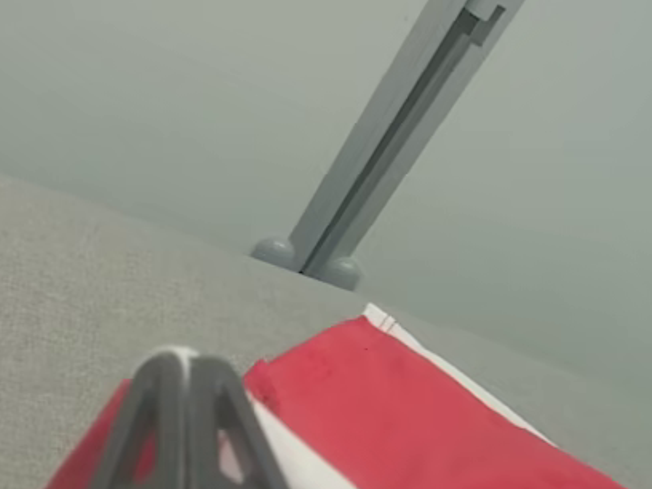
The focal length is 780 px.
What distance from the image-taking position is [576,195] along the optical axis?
2.632 feet

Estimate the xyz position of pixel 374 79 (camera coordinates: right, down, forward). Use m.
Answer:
(0.041, -0.141, 0.709)

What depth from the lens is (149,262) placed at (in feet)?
1.217

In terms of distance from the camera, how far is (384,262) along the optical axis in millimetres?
817

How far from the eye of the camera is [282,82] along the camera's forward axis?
0.696 meters

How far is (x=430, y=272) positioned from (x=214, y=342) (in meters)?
0.517

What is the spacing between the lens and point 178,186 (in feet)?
2.391

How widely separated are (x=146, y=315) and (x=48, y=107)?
41.1cm

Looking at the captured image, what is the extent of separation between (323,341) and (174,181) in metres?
0.396

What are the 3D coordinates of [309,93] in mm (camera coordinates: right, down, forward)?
(-15, -131, 707)

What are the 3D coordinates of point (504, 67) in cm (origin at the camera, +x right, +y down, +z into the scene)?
(15.3, -15.2, 73.3)

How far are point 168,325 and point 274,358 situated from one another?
0.167 ft

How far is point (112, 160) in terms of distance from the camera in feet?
2.319

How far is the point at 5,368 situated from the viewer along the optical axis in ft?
0.843

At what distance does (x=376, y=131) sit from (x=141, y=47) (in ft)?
0.730

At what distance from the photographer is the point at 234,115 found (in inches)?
27.72

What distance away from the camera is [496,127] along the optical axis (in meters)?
0.759

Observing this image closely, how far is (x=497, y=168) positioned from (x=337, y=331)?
0.436 m
